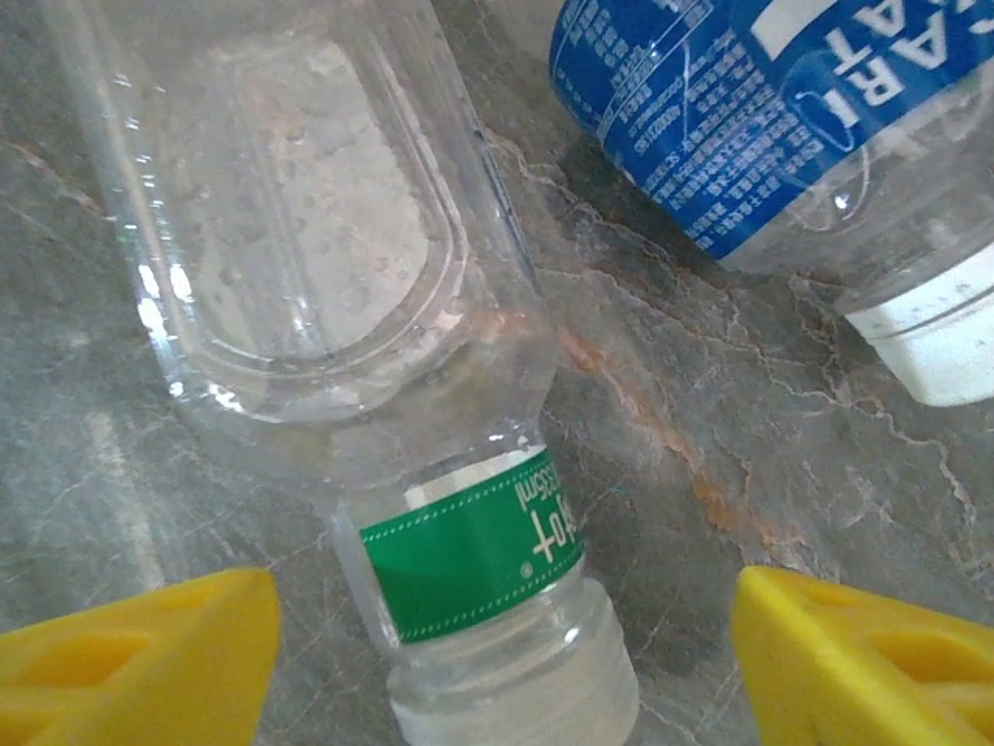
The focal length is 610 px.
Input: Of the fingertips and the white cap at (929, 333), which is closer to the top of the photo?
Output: the white cap at (929, 333)
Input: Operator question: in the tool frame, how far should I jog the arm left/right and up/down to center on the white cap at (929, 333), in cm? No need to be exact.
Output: right: 7 centimetres / up: 4 centimetres
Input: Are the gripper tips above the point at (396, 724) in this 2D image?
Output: yes
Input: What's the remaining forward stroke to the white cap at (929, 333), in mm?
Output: ~17 millimetres
